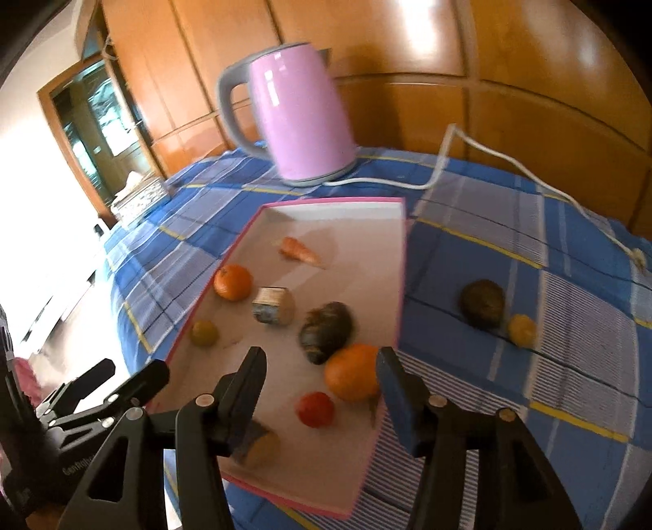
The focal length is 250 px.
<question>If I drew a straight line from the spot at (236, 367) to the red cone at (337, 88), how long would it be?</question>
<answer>I can't find the red cone in this picture.</answer>
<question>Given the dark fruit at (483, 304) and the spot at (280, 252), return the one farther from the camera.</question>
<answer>the spot at (280, 252)</answer>
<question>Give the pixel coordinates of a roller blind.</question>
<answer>I don't see a roller blind.</answer>
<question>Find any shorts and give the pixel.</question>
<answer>I can't spot any shorts.</answer>
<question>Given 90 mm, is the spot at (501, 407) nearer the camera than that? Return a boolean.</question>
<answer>false</answer>
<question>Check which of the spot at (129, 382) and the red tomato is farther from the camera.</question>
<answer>the red tomato</answer>
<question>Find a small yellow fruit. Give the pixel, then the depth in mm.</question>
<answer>(523, 329), 149 mm</answer>
